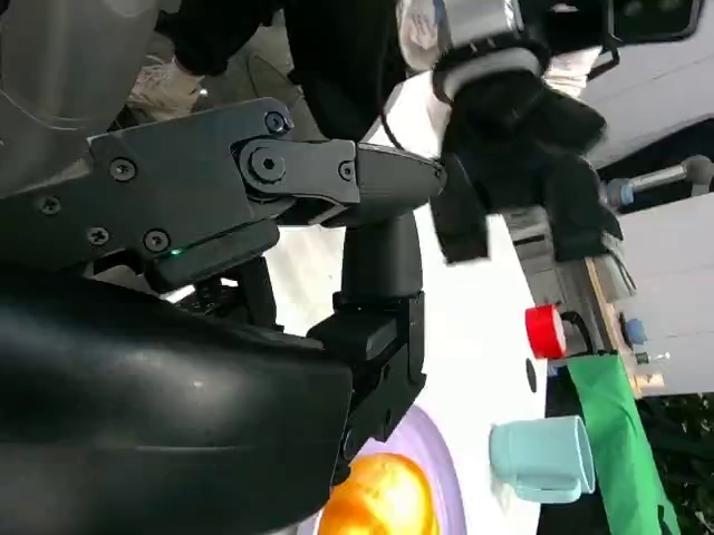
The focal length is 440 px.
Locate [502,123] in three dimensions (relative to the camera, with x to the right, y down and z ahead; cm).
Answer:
(7.1, -7.3, 21.2)

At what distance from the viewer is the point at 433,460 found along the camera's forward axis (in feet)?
1.156

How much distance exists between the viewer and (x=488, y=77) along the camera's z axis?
0.232 metres

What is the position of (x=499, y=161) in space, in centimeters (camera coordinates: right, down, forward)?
(7.0, -5.5, 21.5)

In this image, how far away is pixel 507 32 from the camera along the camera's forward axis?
22.5cm

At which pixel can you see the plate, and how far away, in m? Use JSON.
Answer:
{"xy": [437, 468], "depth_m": 0.352}

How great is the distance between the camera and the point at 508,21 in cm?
22.4

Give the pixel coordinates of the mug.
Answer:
(542,458)

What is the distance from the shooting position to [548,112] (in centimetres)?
21.2

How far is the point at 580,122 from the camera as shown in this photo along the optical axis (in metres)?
0.207

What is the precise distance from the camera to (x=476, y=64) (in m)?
0.234

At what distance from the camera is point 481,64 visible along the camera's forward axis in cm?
23.3
